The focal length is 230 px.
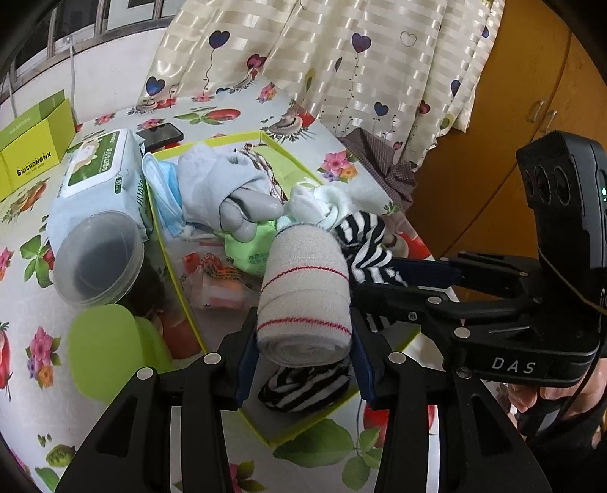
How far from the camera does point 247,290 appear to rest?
14.4cm

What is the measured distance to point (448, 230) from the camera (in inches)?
31.61

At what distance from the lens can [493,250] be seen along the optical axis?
0.657 meters

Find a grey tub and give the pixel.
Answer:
[97,258]

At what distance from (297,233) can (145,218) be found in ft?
0.431

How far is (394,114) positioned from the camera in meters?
0.604

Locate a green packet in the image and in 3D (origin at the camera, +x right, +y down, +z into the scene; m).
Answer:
[252, 252], at (-0.035, -0.001, 0.166)

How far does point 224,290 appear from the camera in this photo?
0.442ft

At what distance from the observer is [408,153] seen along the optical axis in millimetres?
749

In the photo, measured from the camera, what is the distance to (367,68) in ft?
1.642

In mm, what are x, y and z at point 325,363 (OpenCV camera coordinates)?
(11, 50, 98)

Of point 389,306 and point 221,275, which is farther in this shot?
point 221,275

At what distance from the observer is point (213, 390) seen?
0.208ft

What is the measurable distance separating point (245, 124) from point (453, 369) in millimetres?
420

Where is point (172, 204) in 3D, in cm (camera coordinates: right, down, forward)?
(-10.5, -4.1, 16.6)

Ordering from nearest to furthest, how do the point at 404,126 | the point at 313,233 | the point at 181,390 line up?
the point at 181,390, the point at 313,233, the point at 404,126

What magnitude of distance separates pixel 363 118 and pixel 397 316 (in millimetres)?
724

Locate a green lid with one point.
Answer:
(104, 349)

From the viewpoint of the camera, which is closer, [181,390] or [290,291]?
[181,390]

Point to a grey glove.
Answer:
(224, 190)

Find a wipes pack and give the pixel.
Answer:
[99,171]

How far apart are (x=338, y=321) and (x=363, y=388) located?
30 millimetres
